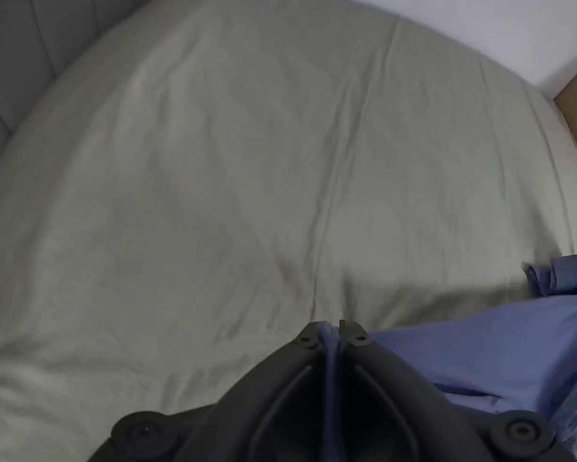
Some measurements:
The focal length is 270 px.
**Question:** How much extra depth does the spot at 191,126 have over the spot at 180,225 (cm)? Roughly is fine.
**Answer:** 5 centimeters.

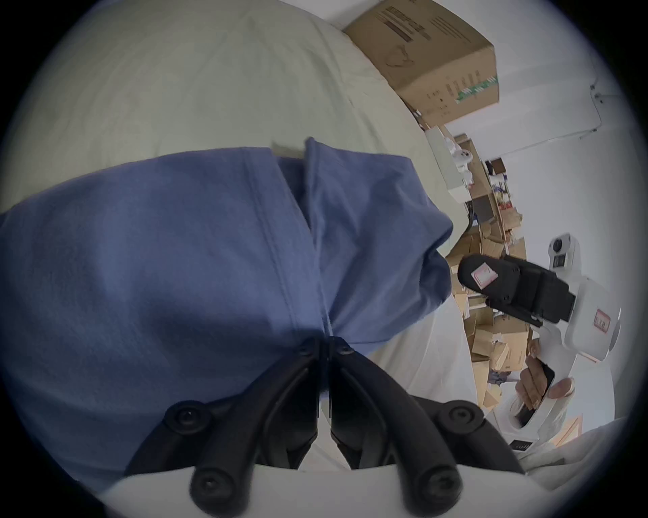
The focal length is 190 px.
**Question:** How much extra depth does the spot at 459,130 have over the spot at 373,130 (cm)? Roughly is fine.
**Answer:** 145 centimeters.

